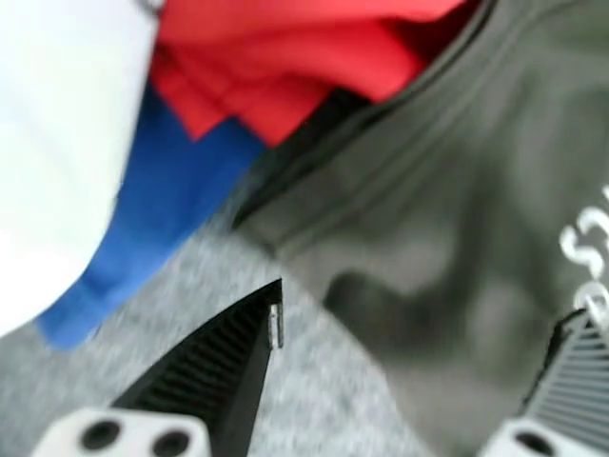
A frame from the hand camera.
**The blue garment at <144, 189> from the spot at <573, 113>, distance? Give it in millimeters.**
114 mm

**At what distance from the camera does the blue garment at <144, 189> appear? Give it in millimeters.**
115 mm

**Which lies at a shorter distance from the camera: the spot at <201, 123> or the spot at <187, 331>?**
the spot at <201, 123>

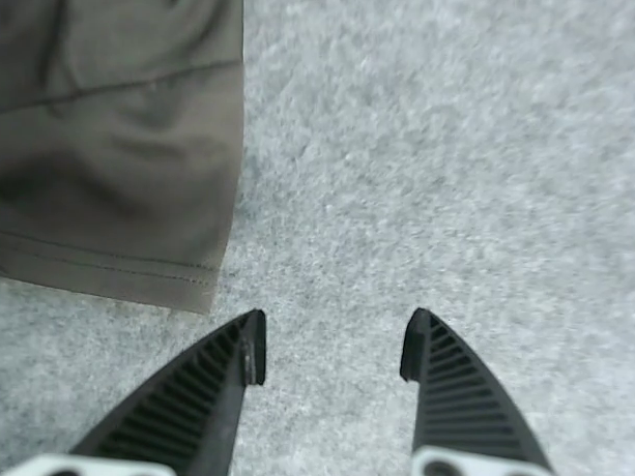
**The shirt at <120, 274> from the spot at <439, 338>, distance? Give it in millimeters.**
144 mm

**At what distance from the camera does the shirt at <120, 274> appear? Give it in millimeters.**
202 mm

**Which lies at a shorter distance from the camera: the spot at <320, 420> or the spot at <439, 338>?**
the spot at <439, 338>

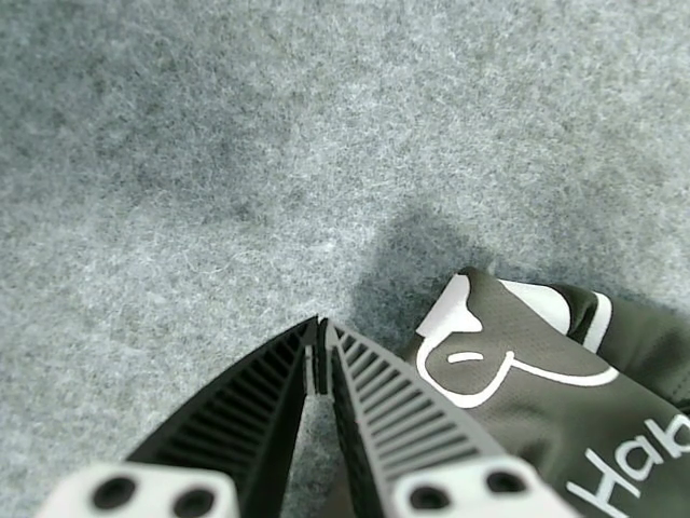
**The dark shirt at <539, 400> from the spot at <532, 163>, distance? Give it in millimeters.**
75 mm

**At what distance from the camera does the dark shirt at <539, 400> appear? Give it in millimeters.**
154 mm

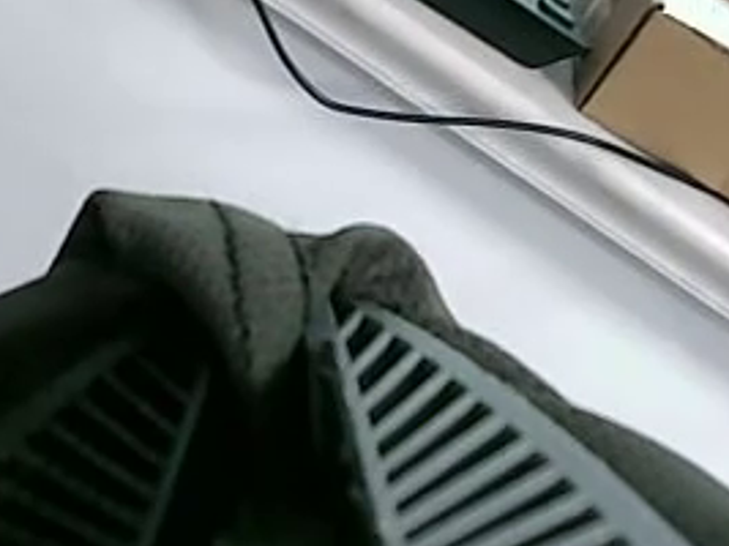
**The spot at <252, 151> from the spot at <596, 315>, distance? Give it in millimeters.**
160 mm

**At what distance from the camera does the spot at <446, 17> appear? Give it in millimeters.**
517 mm

